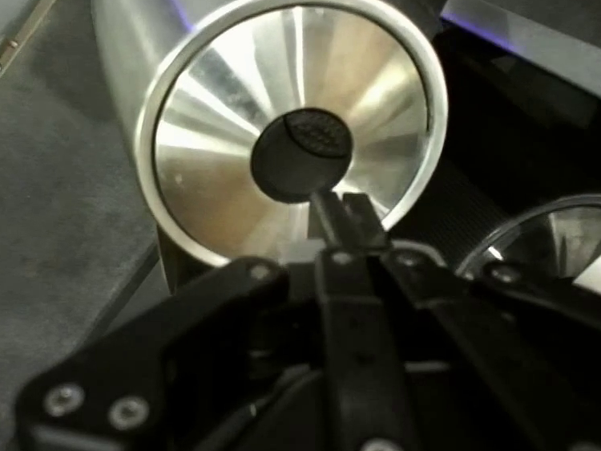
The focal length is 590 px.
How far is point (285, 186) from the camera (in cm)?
21.3
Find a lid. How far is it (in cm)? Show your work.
Pixel: (296, 112)
Endpoints: (152, 164), (426, 94)
Size in the image = sqrt((426 - 152)^2 + (164 - 94)^2) = 283 px
Actual size ≈ 10.2 cm
Distance = focal length * actual size / size in the image = 590 * 10.2 / 283 = 21.3 cm
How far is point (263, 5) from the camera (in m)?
0.187
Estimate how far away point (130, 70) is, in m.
0.221
